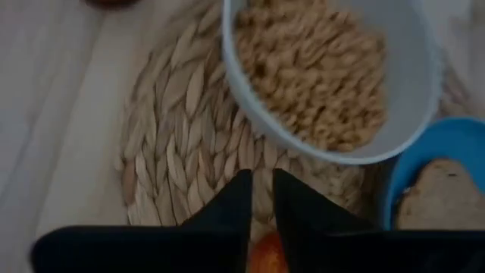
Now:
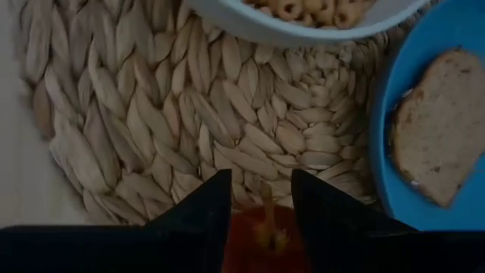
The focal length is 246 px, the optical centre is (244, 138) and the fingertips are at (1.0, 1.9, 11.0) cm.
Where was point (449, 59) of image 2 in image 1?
[438, 165]
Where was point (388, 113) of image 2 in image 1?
[391, 205]
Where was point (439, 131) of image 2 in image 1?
[436, 224]
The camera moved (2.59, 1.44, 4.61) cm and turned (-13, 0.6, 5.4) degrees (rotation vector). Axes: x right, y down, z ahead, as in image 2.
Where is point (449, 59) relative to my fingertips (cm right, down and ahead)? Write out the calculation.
Same point in image 1: (438, 165)
Lens distortion: small
Without the rotation = (438, 165) rotated by (13, -0.6, -5.4) degrees = (435, 91)
Disparity in y = 91 - 59 = 32 px
Pixels from centre = 91 - 138 = -47 px
Depth = (focal length * move down - pixels from centre * move ahead) / disparity = (246 * 1.44 - (-47) * 4.61) / 32 = (354.24 - (-216.67)) / 32 = 570.91 / 32 = 17.8 cm
Right of the camera ~ 15.1 cm
Down from the camera ~ -5.8 cm
From the fingertips = (right, down, depth) - fingertips = (15.1, -5.8, 17.8) - (1.0, 1.9, 11.0) = (14.1, -7.7, 6.8) cm
Would closing now pinch that exact spot? no
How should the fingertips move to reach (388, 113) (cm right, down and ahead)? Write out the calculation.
Same point in image 1: (391, 205)
Lens distortion: small
Without the rotation = (391, 205) rotated by (13, -0.6, -5.4) degrees = (386, 134)
Disparity in y = 134 - 113 = 21 px
Pixels from centre = 134 - 138 = -4 px
Depth = (focal length * move down - pixels from centre * move ahead) / disparity = (246 * 1.44 - (-4) * 4.61) / 21 = (354.24 - (-18.44)) / 21 = 372.68 / 21 = 17.7 cm
Right of the camera ~ 10.5 cm
Down from the camera ~ -1.9 cm
From the fingertips = (right, down, depth) - fingertips = (10.5, -1.9, 17.7) - (1.0, 1.9, 11.0) = (9.5, -3.8, 6.7) cm
Would closing now pinch that exact spot? no
